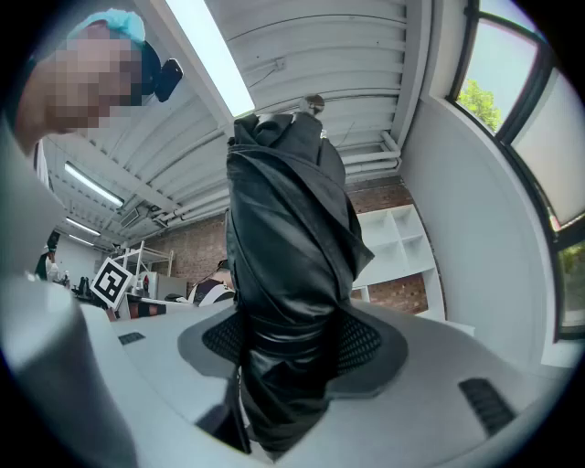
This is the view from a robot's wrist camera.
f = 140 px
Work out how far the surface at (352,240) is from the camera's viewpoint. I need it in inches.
Roughly 3.4 in.
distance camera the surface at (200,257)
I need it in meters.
Roughly 1.928 m.
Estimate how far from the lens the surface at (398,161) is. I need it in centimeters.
Roughly 134.3 cm.
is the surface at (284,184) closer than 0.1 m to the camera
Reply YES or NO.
YES.
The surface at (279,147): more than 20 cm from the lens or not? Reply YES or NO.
NO.
